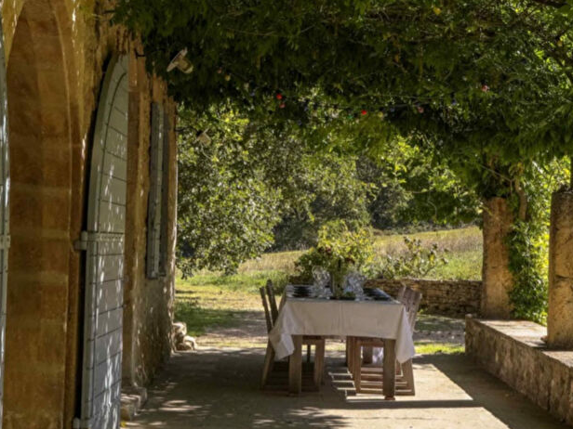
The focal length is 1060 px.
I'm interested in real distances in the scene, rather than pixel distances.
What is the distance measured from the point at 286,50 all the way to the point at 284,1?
127cm

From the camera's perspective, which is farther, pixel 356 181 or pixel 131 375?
pixel 356 181

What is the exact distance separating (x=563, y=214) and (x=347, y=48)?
2414 millimetres

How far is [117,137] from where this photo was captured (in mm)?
6861

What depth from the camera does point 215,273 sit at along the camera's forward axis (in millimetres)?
26740

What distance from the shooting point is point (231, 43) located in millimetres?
8617

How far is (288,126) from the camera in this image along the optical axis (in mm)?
12247

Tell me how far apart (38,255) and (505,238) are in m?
7.34

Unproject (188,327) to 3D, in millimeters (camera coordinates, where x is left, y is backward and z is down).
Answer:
(1439, -15611, 1650)

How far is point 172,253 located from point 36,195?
596 centimetres

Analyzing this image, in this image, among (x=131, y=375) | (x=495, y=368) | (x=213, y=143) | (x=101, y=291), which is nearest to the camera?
(x=101, y=291)

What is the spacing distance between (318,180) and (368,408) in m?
13.0

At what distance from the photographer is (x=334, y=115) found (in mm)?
12240

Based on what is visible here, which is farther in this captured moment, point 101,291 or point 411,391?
point 411,391

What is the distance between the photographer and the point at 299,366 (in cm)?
931

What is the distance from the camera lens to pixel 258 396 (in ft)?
29.7

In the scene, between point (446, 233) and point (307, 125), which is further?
point (446, 233)

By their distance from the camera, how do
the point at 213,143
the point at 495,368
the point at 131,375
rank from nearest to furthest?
the point at 131,375 → the point at 495,368 → the point at 213,143

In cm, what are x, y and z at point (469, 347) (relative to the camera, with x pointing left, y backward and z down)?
(-211, -1229, 153)

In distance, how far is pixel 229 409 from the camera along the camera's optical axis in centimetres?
842

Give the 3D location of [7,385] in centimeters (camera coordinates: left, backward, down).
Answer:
(157, -602, 96)

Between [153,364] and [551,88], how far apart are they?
14.9ft

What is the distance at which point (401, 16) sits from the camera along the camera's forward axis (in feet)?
29.2
